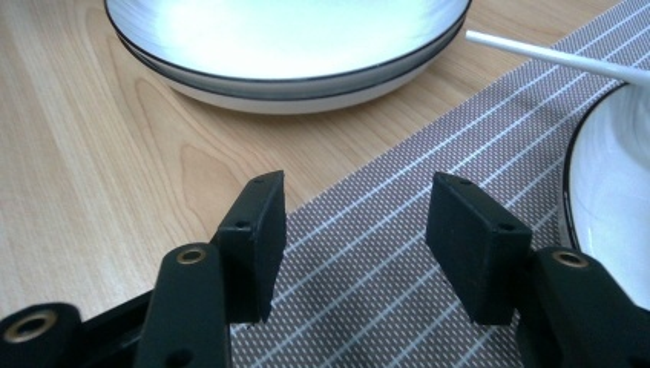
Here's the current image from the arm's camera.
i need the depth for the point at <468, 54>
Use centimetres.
19.3cm

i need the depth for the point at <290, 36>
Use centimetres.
18.8cm

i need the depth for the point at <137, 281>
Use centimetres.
11.8cm

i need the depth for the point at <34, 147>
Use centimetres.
15.3cm

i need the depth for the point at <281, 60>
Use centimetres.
17.6cm

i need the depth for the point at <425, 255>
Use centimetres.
12.4cm

